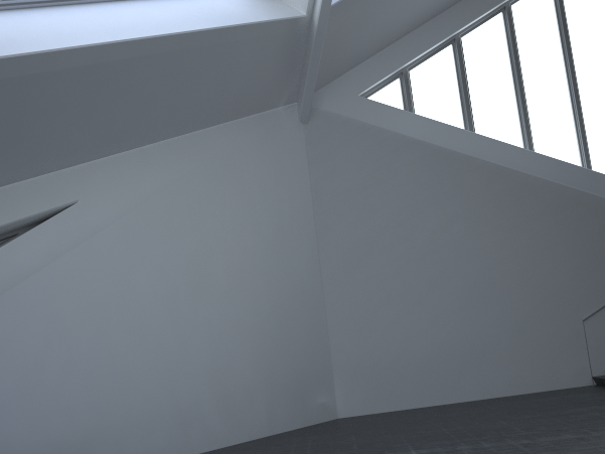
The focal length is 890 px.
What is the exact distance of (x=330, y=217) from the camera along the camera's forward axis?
17038 millimetres

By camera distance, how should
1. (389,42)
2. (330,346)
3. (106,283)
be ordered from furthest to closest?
(389,42) > (330,346) > (106,283)

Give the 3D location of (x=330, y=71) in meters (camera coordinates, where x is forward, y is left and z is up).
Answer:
(17.20, -0.54, 3.00)

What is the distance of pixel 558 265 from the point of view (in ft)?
59.4

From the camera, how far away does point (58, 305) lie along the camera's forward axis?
37.1 ft

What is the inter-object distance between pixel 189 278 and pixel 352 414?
4790mm

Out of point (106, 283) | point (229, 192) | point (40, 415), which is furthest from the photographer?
point (229, 192)

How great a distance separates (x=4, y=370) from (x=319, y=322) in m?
7.15

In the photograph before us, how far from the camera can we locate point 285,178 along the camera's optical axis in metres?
16.3

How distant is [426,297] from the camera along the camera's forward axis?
56.7 ft

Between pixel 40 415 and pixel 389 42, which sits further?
pixel 389 42

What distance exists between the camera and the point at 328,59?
664 inches

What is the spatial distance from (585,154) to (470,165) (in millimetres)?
2970

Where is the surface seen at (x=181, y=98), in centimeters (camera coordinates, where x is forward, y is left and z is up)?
(1352, 185, 197)

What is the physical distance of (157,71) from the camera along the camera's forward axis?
1256 cm

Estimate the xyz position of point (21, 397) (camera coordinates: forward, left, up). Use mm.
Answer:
(10594, 3356, -2032)

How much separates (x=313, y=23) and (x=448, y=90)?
14.5ft

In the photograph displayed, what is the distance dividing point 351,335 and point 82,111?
732 centimetres

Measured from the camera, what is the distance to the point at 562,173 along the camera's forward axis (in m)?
18.4

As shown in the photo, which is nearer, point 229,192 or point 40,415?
point 40,415

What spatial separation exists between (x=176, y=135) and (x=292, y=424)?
207 inches

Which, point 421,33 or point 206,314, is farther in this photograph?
point 421,33

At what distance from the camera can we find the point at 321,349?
53.8ft
